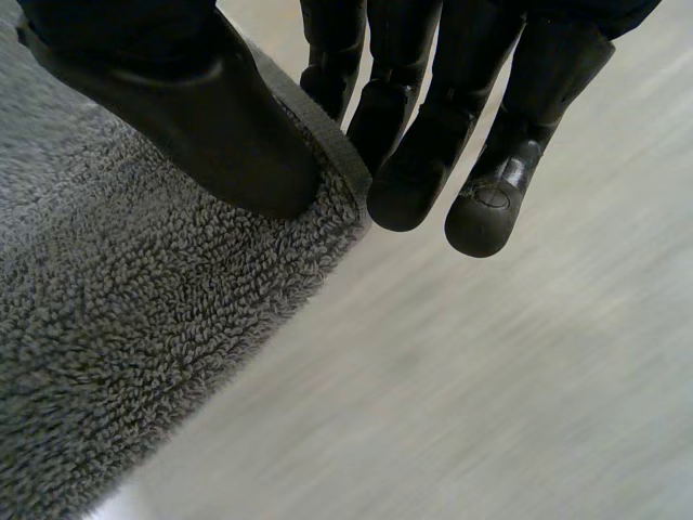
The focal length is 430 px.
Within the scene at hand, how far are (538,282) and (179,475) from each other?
0.500 meters

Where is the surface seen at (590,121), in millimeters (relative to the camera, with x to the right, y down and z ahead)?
(342, -186, 584)

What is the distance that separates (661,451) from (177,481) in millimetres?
554

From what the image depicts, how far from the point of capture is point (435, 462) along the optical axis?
485 millimetres

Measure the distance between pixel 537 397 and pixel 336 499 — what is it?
261 millimetres

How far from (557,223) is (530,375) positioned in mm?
197

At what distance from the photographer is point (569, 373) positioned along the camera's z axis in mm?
495

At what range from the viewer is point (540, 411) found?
0.487m

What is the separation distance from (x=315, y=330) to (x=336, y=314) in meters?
0.033

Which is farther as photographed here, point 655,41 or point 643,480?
point 655,41

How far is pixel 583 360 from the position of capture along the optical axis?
0.497m

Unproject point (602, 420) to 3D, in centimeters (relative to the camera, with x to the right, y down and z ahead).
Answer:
(29.3, 18.5, 47.7)

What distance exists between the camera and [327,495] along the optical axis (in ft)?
1.602

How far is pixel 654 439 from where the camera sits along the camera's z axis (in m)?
0.465

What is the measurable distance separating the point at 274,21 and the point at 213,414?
614mm

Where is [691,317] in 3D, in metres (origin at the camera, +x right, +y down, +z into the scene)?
(0.410, 0.072, 0.496)

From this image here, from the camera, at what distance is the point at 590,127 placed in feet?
1.908

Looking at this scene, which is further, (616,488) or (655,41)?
(655,41)

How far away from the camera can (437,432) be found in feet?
1.620

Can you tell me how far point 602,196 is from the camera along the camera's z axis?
1.808 ft
